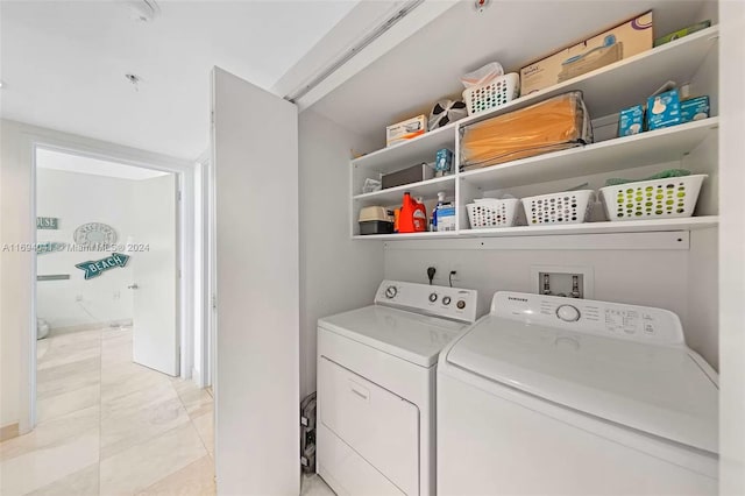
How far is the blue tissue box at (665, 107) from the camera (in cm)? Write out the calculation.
Edge pixels: (663, 92), (663, 128)
Physical span ~ 12.2 cm
Span in the image = 128 - 92 = 36 px
Focal length ~ 250 px
Distance = focal length * physical span / span in the image = 250 * 12.2 / 36 = 84.7 cm
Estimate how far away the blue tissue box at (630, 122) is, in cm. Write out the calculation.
Edge pixels: (631, 106), (631, 135)
Physical span ~ 10.5 cm
Span in the image = 135 - 106 = 29 px
Distance = focal length * physical span / span in the image = 250 * 10.5 / 29 = 90.5 cm
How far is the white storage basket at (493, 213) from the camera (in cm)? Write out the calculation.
Edge pixels: (466, 211), (518, 207)
Physical span ~ 25.6 cm
Span in the image = sqrt((518 - 466)**2 + (211 - 207)**2) = 52 px
Distance = focal length * physical span / span in the image = 250 * 25.6 / 52 = 123.1 cm
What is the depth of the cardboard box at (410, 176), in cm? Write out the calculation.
Edge pixels: (380, 182), (434, 169)
Physical span ~ 35.6 cm
Span in the image = sqrt((434 - 380)**2 + (182 - 169)**2) = 56 px
Distance = focal length * physical span / span in the image = 250 * 35.6 / 56 = 158.9 cm
